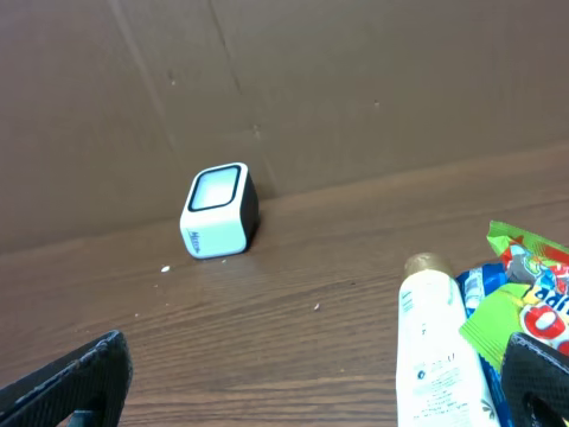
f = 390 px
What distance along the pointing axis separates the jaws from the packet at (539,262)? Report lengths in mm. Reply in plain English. 160 mm from the fingertips.
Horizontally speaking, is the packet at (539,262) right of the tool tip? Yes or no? yes
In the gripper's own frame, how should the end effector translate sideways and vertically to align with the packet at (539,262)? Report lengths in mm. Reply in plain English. It's 158 mm to the right and 74 mm down in the gripper's frame.
